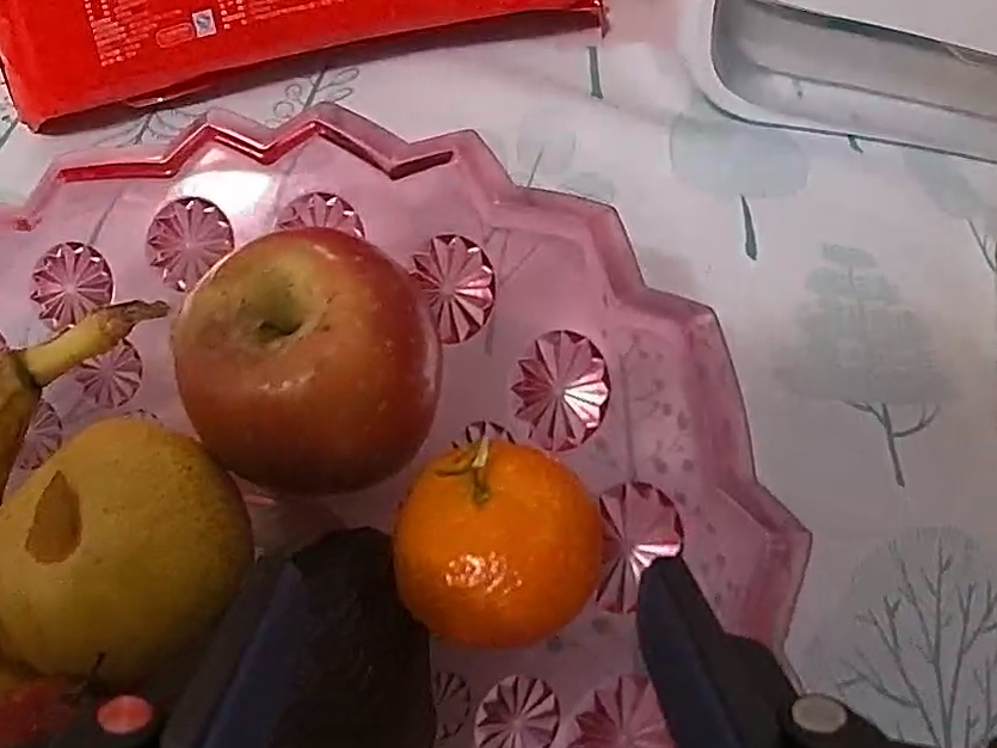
**Is the breadth of the mandarin smaller than 7 cm?**
yes

**What's the camera's distance to the mandarin?**
Maybe 13.9 cm.

**how far away is the avocado from the camera in this shot**
The avocado sits about 13.1 cm away.

